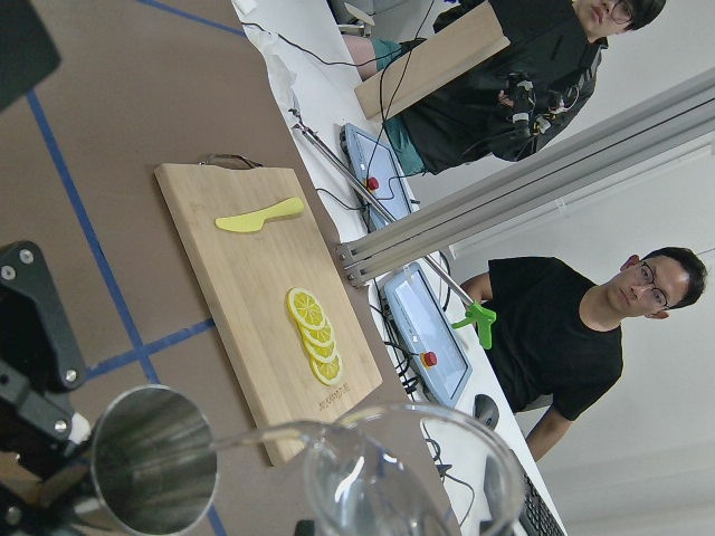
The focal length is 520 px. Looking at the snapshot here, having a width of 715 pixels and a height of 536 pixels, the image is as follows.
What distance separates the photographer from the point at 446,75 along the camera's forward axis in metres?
1.31

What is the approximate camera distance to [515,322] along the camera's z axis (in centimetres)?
169.7

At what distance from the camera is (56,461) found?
200mm

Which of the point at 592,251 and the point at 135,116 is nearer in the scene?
the point at 135,116

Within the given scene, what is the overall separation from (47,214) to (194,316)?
15.8cm

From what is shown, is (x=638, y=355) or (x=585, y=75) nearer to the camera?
(x=585, y=75)

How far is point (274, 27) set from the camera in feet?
3.76

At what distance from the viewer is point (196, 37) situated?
696 millimetres

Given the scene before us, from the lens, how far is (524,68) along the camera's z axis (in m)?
1.30

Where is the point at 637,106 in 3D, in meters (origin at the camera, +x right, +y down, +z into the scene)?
(0.313, -0.180, 0.580)

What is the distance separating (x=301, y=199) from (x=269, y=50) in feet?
1.27

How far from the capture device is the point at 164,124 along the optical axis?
22.86 inches

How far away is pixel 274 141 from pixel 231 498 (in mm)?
490

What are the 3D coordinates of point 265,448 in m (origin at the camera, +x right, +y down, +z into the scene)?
(-0.094, 0.184, 0.520)

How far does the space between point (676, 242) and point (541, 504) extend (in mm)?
1511

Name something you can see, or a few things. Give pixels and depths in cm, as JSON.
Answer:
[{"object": "black shirt", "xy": [559, 335], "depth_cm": 163.7}]

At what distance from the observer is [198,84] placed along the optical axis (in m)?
0.66

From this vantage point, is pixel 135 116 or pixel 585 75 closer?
pixel 135 116
